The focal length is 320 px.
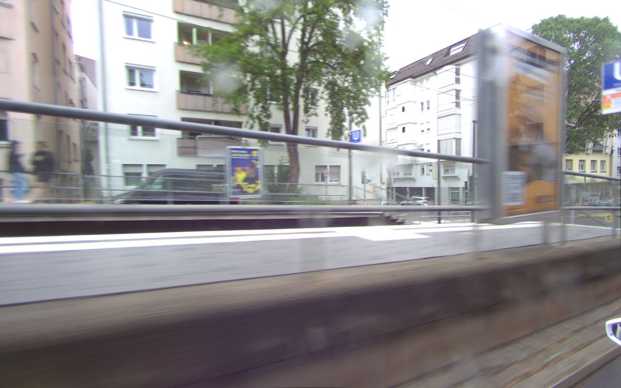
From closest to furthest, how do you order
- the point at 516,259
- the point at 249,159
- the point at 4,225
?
1. the point at 516,259
2. the point at 4,225
3. the point at 249,159

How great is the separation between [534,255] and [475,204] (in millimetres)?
852

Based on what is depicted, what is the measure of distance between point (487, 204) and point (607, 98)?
593 cm

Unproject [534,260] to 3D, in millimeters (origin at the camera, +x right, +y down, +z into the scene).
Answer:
(2209, 615, 3179)

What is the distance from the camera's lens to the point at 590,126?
28.7 m

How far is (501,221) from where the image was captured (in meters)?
3.17

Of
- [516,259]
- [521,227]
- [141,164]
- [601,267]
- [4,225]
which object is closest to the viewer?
[516,259]

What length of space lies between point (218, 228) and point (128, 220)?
8.61ft

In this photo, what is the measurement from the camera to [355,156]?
84.6 ft

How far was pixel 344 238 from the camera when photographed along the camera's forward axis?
11.6 ft

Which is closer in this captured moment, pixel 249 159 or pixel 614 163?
pixel 249 159

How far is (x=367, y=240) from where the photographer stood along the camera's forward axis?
139 inches

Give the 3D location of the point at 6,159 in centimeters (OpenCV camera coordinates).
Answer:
(-128, -15, 134)

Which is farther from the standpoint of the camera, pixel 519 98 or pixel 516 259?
pixel 519 98

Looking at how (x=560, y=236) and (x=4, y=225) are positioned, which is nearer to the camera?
(x=560, y=236)

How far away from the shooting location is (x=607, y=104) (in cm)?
658

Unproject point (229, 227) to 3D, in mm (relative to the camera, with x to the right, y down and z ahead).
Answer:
(-2830, 997, 10778)

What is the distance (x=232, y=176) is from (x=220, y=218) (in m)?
2.00

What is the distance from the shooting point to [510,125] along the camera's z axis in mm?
3190

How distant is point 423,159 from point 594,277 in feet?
131

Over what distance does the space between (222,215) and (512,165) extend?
27.5 ft

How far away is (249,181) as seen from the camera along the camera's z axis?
40.7 feet

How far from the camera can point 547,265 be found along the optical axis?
10.8 ft
